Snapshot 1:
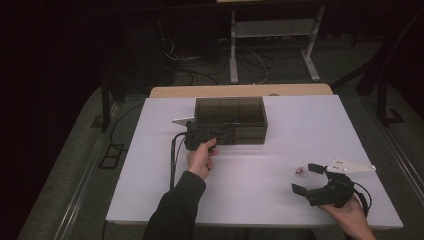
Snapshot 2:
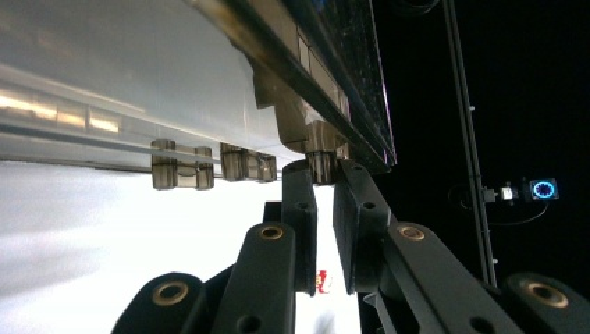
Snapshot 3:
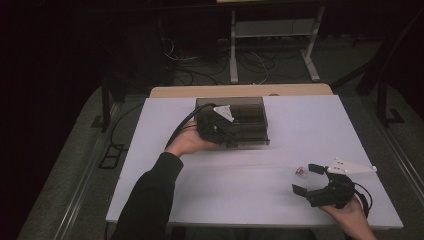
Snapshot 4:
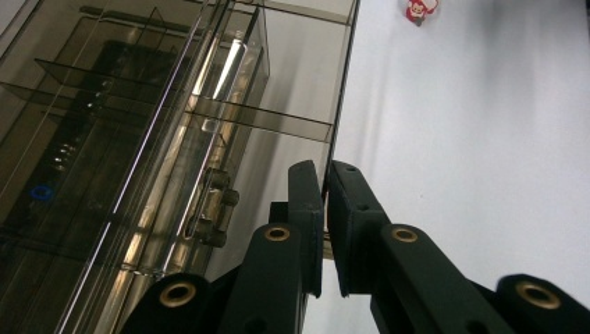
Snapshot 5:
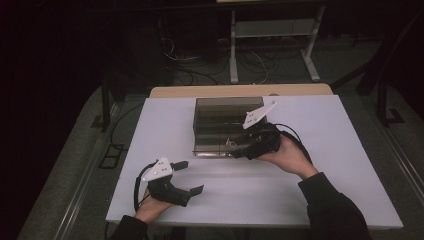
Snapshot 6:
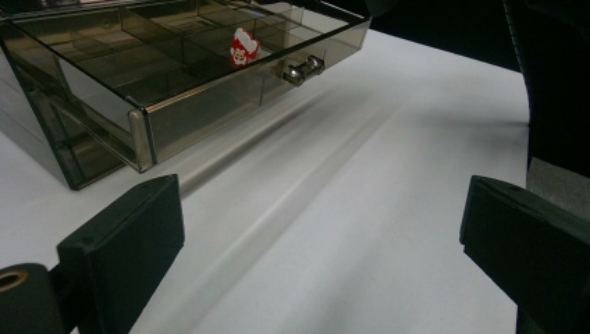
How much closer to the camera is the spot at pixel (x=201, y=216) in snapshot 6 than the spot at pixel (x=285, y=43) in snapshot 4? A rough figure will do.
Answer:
5 centimeters
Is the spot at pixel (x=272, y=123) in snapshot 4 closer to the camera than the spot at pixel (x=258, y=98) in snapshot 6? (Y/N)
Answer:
N
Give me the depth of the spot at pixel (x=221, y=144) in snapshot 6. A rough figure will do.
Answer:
25 centimeters
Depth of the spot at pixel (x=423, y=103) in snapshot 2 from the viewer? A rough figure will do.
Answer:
113 centimeters
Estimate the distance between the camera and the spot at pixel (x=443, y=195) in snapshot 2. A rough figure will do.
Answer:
112 centimeters
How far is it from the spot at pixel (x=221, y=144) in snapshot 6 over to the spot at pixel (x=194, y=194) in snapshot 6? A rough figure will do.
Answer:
6 centimeters
